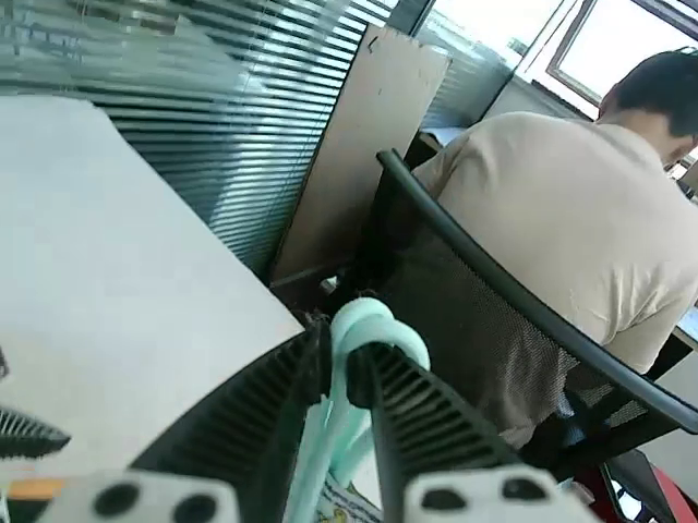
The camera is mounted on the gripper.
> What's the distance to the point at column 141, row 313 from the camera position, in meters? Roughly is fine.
0.49 meters or so.
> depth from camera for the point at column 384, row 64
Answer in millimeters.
It's roughly 1110 millimeters from the lens.
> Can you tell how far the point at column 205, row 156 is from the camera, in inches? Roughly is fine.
39 inches.
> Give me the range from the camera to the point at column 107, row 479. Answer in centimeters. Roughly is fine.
About 8 centimeters.
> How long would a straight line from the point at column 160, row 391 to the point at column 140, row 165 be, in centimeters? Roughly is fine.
~37 centimeters
